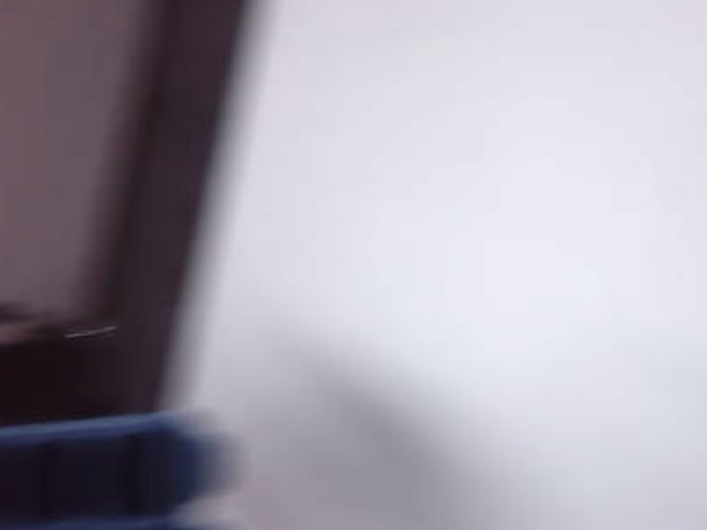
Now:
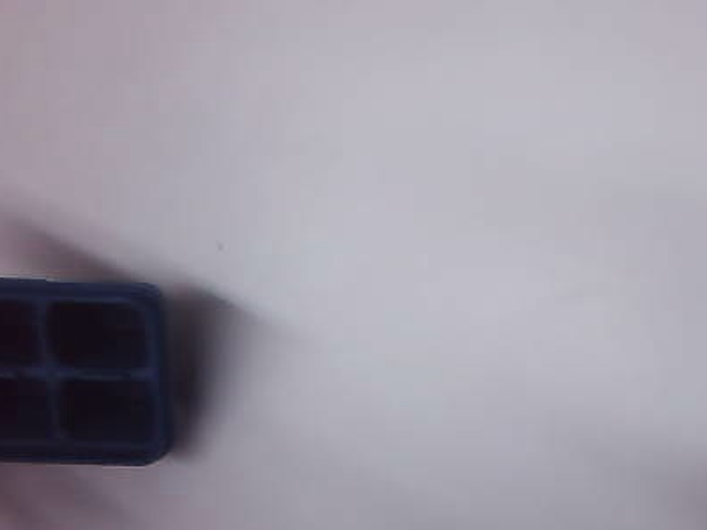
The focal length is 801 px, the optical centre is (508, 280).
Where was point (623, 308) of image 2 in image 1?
out of view
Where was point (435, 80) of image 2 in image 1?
[672, 76]
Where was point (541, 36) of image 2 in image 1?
out of view
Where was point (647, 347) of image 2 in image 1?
out of view
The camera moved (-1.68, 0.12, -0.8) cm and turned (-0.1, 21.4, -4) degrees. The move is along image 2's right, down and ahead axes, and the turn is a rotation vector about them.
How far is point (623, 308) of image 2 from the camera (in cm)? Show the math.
In image 1: out of view, so can't triangulate
Depth ≈ 23.1 cm
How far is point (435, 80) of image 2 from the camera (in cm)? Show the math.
In image 1: (672, 76)
Lens distortion: small
Without the rotation = (672, 76) rotated by (0.1, -21.4, 4) degrees = (383, 78)
Shift in x = 383 - 435 = -52 px
Pixels from centre = 383 - 508 = -125 px
Depth = (focal length × move right - pixels from centre × move ahead) / shift = (801 × (-1.68) - (-125) × (-0.8)) / (-52) = (-1345.68 - 100) / (-52) = -1445.68 / (-52) = 27.8 cm
